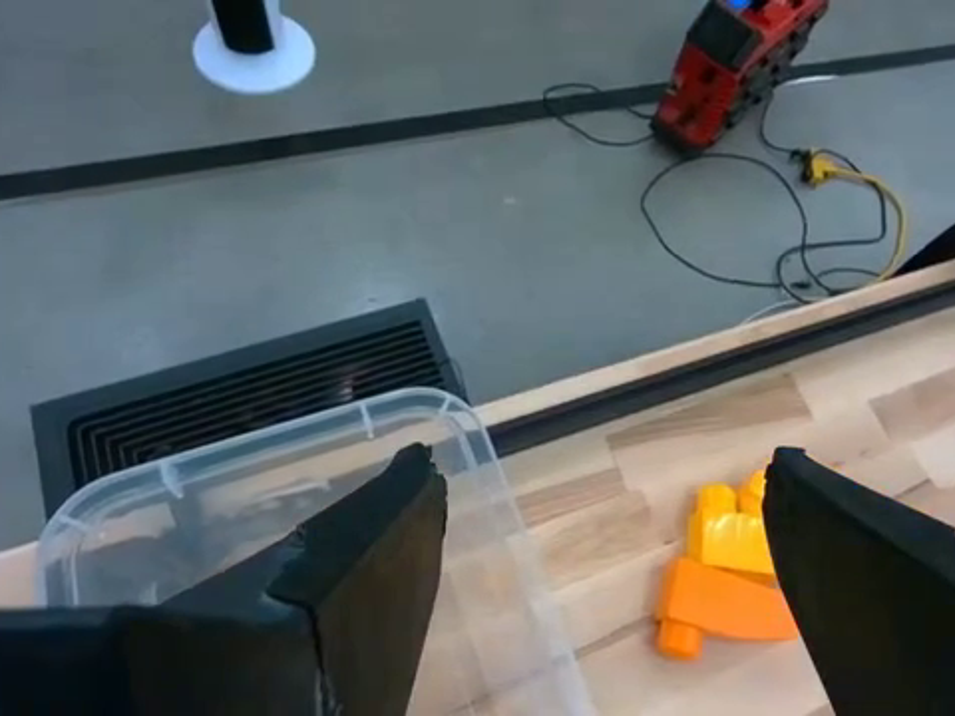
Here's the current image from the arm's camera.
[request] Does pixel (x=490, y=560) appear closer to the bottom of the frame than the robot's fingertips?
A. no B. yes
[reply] B
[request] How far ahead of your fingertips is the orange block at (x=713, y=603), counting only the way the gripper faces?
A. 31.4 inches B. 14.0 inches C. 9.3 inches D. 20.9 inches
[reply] C
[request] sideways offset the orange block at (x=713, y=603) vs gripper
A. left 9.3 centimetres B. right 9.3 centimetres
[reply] B
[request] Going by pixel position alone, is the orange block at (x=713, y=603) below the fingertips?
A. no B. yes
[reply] B
